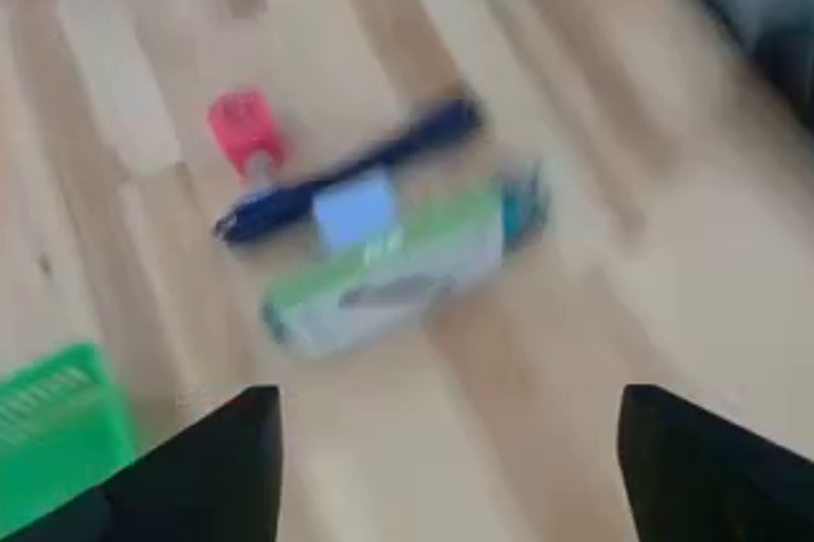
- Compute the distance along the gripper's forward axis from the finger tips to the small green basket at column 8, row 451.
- 11.5 in
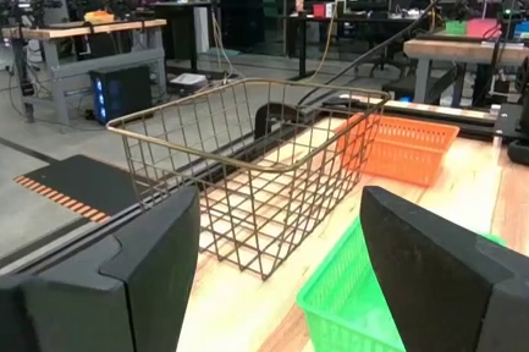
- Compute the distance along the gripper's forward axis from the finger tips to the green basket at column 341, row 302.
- 6.0 in
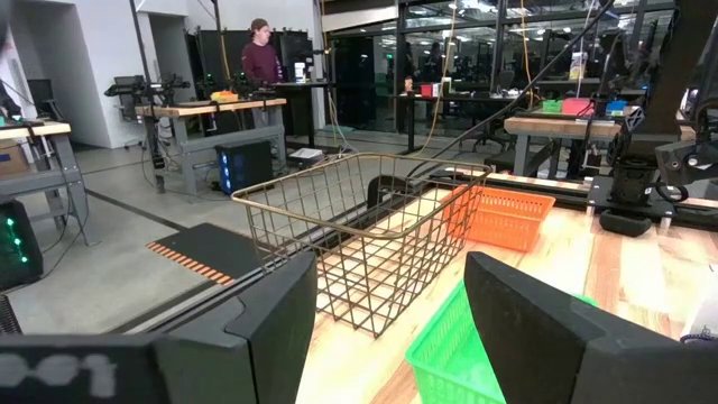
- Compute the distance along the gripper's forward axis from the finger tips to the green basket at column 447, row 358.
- 6.0 in
